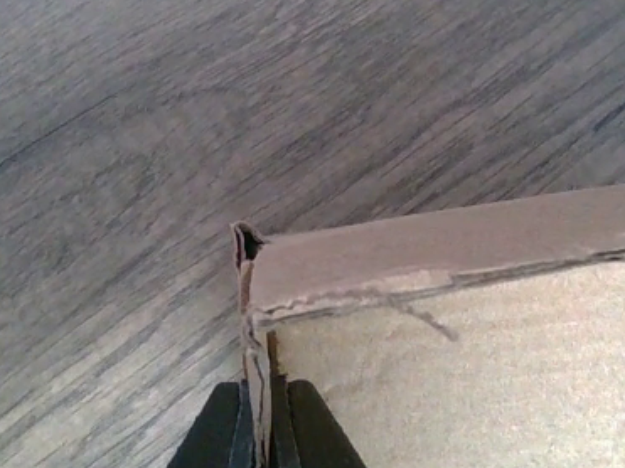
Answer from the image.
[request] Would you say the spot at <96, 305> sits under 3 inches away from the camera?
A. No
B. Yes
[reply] A. No
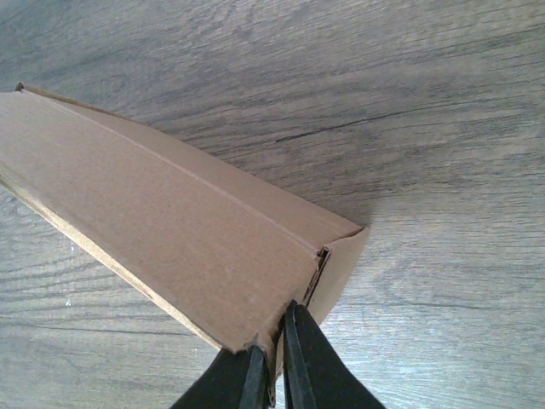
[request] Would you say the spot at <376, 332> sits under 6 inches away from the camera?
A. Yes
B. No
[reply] B. No
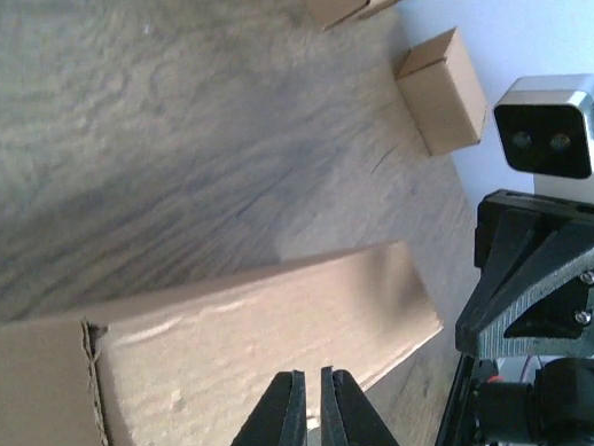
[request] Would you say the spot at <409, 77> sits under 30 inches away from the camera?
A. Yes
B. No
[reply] A. Yes
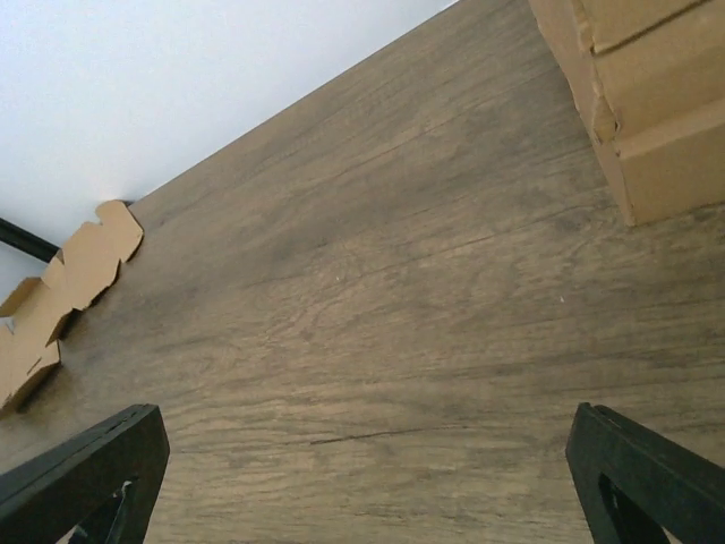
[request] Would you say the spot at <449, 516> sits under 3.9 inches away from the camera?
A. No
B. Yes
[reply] A. No
